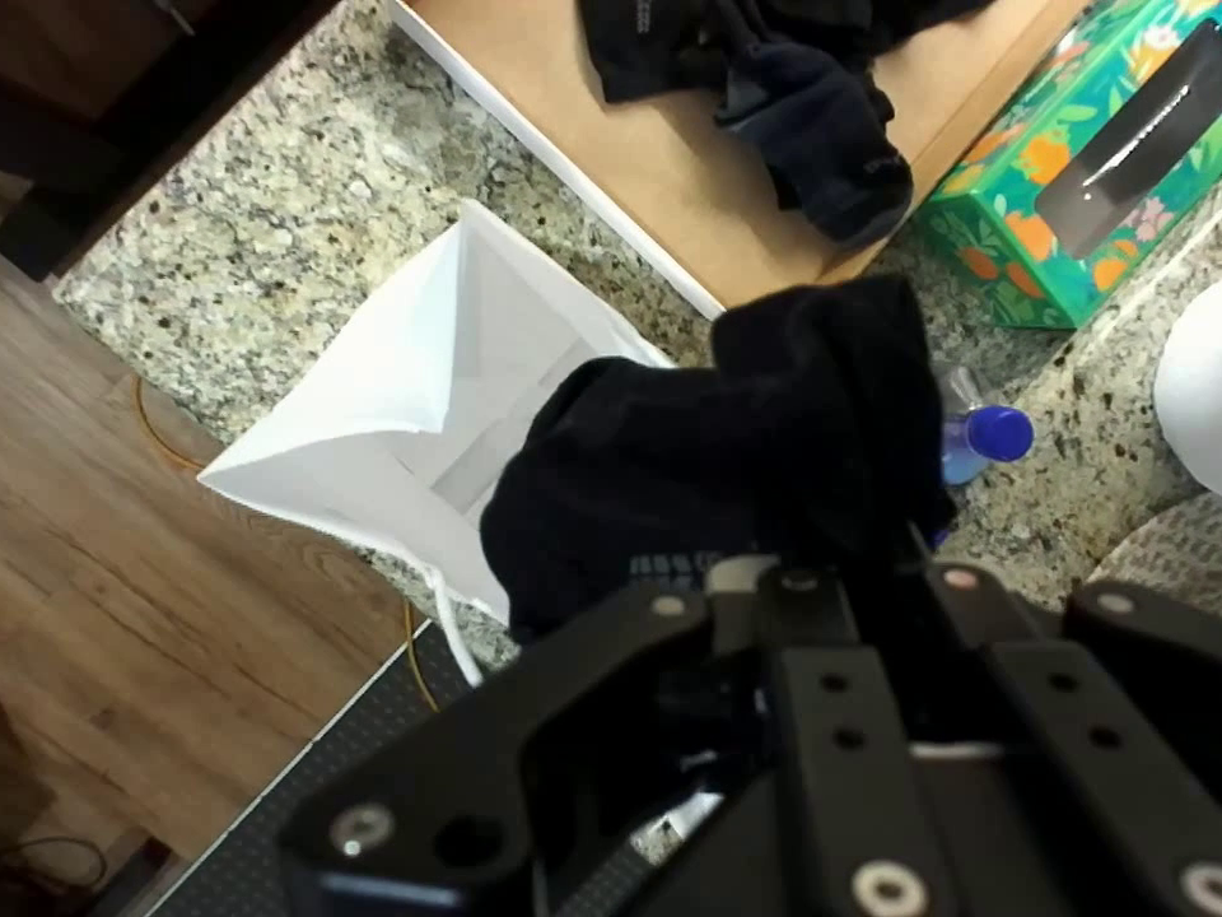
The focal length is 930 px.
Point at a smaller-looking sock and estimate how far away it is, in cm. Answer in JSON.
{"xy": [797, 110], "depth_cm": 59.0}
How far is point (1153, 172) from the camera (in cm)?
60.8
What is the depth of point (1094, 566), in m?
0.617
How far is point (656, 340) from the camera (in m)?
0.644
